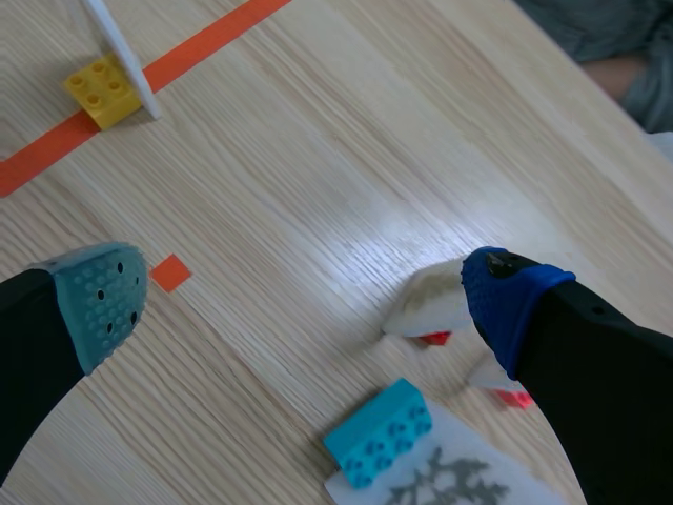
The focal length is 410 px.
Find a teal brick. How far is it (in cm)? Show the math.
Pixel: (380, 430)
Opposite edges: (338, 467), (422, 398)
Apparent size = sqrt((422 - 338)**2 + (467 - 398)**2) = 109 px
True size ~ 6.4 cm
Distance from the camera = focal length * true size / apparent size = 410 * 6.4 / 109 = 24.1 cm
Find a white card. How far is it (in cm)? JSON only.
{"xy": [428, 304], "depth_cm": 25.0}
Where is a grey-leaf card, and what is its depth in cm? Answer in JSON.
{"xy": [448, 484], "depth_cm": 23.2}
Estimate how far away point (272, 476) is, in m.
0.258
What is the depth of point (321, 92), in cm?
32.6
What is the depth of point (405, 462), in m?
0.252
